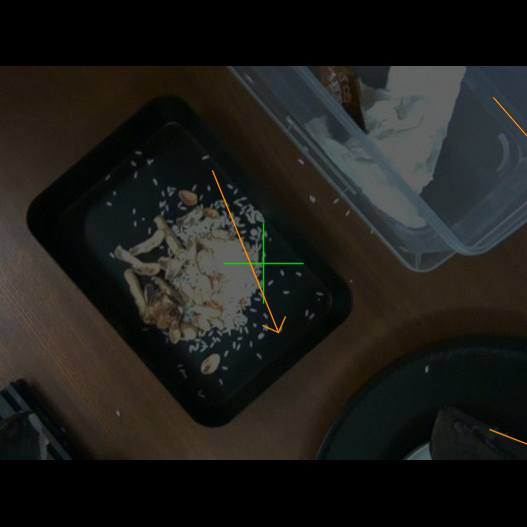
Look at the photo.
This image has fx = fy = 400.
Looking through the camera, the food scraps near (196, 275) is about 40.4 centimetres away.
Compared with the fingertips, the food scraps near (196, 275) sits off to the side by 4.4 centimetres left.
